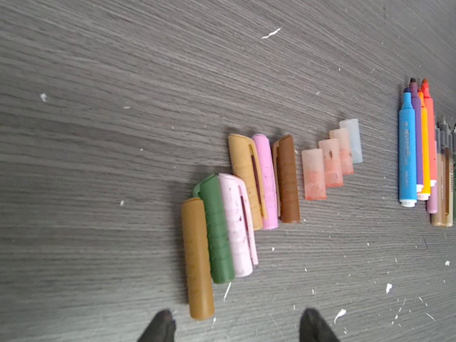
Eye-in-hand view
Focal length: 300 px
Is the pink cap located at (x=264, y=146) on the gripper's right or left side? right
Based on the wrist camera, what up or down move of the end effector aligns it with the pink cap located at (x=264, y=146)? up by 0.7 cm
How far ahead, along the approach direction, is the pink cap located at (x=264, y=146) from the gripper fingers? 11.7 cm
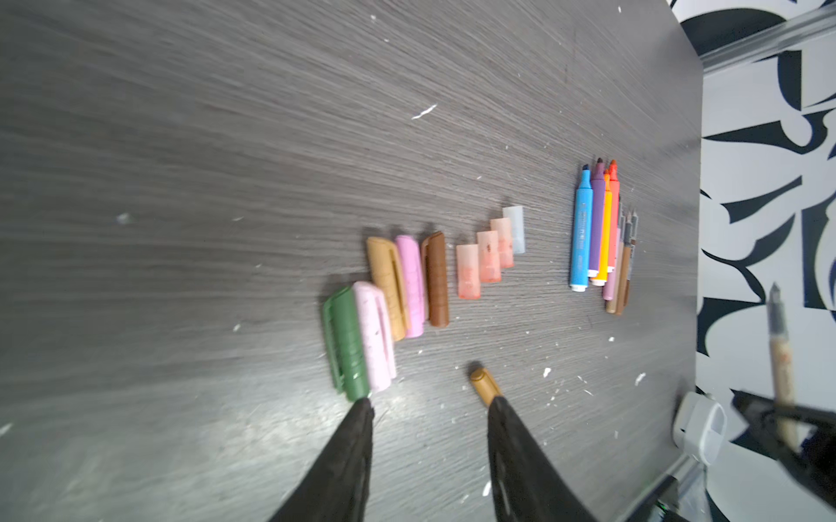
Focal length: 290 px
Is the green cap located at (x=341, y=323) on the gripper's right or left side? left
Based on the wrist camera, what up or down move of the end effector aligns it with the brown cap located at (x=433, y=249)? up by 0.3 cm
How far ahead, along the approach direction, is the brown cap located at (x=433, y=249) from the gripper fingers? 10.7 cm
